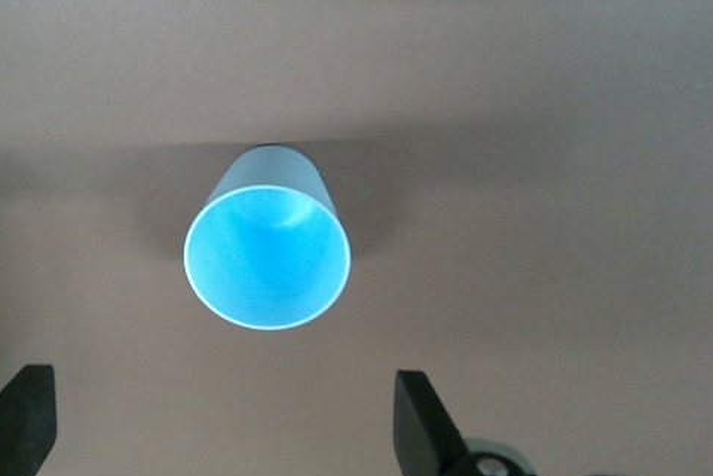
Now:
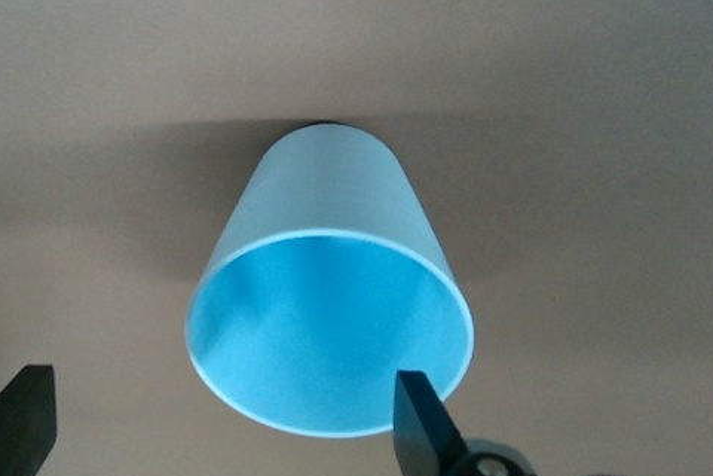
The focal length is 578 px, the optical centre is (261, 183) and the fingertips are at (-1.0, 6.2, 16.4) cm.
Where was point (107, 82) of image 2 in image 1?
[129, 115]
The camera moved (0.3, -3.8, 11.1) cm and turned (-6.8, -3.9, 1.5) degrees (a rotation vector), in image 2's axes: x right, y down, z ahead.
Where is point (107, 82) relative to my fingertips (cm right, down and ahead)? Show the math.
In image 1: (129, 115)
Lens distortion: small
Corrected for the turn = (129, 115) rotated by (6.8, 3.9, -1.5) degrees = (165, 49)
Disparity in x = 165 - 107 = 58 px
Pixels from centre = 165 - 261 = -96 px
Depth = (focal length × move right - pixels from centre × move ahead) / disparity = (578 × 0.3 - (-96) × 11.1) / 58 = (173.4 - (-1065.6)) / 58 = 1239 / 58 = 21.4 cm
Right of the camera = (x - centre x) × depth / focal length = (107 - 261) × 21.4 / 578 = -5.7 cm
Down from the camera = (y - centre y) × depth / focal length = (82 - 183) × 21.4 / 578 = -3.7 cm
Offset = (right, down, depth) - fingertips = (-5.7, -3.7, 21.4) - (-1.0, 6.2, 16.4) = (-4.7, -9.9, 5.0) cm
Between the fingers? no
